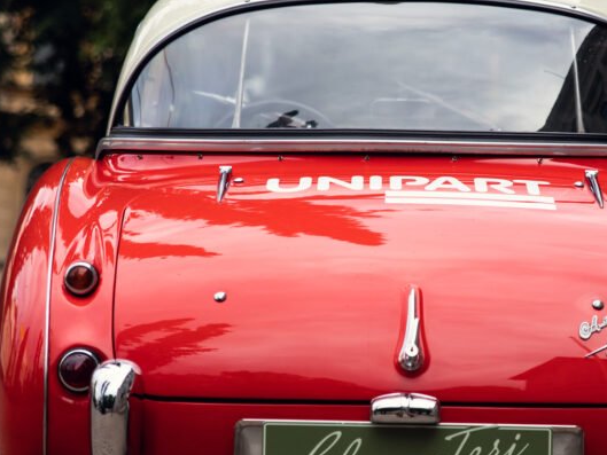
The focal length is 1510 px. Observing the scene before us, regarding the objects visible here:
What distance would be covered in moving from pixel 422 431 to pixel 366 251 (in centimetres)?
47

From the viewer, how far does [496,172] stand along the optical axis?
3884 millimetres

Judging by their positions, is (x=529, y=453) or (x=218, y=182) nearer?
(x=529, y=453)

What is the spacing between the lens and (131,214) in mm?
3657

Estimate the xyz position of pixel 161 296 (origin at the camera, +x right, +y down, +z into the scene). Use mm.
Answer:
(-317, 154, 3388)

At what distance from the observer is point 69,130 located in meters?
24.6

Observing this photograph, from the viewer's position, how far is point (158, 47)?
14.5ft

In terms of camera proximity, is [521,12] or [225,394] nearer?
[225,394]

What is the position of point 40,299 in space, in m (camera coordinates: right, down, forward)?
(-0.59, 0.16, 3.45)

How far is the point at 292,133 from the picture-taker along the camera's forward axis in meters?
4.00

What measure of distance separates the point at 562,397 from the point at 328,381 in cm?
50

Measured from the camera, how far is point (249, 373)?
3.25 m

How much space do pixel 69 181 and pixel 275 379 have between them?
97cm

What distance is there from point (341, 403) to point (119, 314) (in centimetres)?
55

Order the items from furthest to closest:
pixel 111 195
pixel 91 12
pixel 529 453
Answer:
1. pixel 91 12
2. pixel 111 195
3. pixel 529 453

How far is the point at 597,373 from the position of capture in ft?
10.5

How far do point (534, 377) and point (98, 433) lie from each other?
944 mm

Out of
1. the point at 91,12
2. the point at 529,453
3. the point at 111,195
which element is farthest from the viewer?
the point at 91,12

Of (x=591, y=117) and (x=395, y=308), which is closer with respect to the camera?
(x=395, y=308)

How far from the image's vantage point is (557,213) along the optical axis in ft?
11.8

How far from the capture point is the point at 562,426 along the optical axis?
126 inches

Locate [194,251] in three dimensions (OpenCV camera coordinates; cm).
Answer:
(-25, 6, 348)

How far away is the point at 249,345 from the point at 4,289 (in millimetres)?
706
